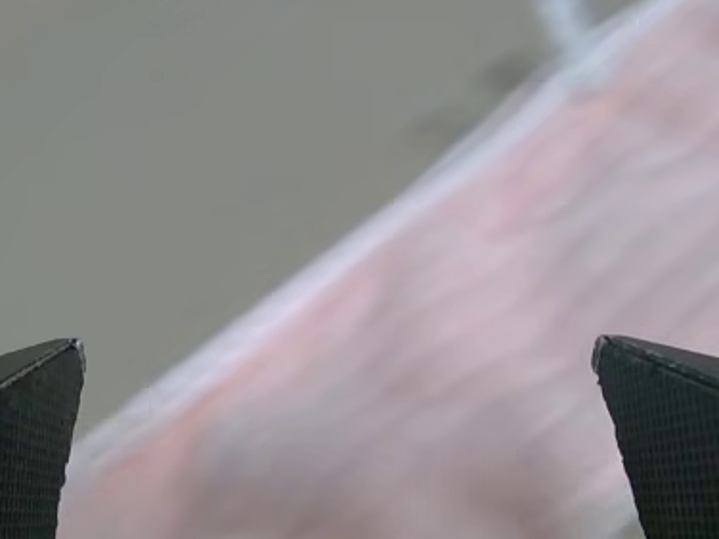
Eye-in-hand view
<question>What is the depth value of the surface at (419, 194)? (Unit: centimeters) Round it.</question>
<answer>Maybe 23 cm.</answer>
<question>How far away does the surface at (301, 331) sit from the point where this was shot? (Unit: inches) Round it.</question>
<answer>Roughly 8 in.</answer>
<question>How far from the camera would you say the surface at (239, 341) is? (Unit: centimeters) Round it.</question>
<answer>That's 20 cm.</answer>
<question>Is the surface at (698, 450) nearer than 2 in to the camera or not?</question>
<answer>No</answer>
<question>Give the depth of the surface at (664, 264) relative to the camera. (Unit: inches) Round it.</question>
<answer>Around 8 in.</answer>
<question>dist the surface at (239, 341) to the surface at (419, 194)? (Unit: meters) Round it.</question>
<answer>About 0.07 m, straight-line.</answer>
